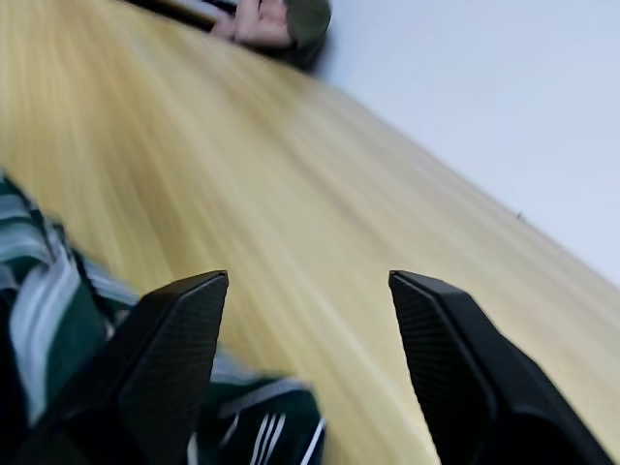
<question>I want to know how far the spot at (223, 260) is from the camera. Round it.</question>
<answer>19 cm.</answer>
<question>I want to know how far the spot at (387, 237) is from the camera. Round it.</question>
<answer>29 cm.</answer>
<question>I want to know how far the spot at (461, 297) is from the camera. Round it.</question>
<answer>7 cm.</answer>
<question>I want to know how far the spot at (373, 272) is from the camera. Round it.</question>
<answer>24 cm.</answer>
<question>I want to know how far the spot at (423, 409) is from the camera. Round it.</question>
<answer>8 cm.</answer>
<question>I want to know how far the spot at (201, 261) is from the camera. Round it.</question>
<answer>18 cm.</answer>
